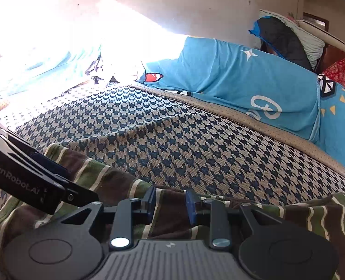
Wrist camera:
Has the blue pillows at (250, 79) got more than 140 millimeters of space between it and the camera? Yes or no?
yes
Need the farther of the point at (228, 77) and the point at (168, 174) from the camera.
I think the point at (228, 77).
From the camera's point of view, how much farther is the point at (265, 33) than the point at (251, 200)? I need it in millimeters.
It's 660 millimeters farther away.
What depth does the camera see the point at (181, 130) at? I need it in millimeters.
About 314 millimeters from the camera.
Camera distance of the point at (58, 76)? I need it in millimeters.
Looks like 444 millimeters.
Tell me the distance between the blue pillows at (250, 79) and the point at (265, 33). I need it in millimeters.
roughly 873 millimeters
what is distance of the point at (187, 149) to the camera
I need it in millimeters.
It's roughly 269 millimeters from the lens.
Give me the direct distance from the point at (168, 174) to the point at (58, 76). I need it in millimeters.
495 millimeters or so.
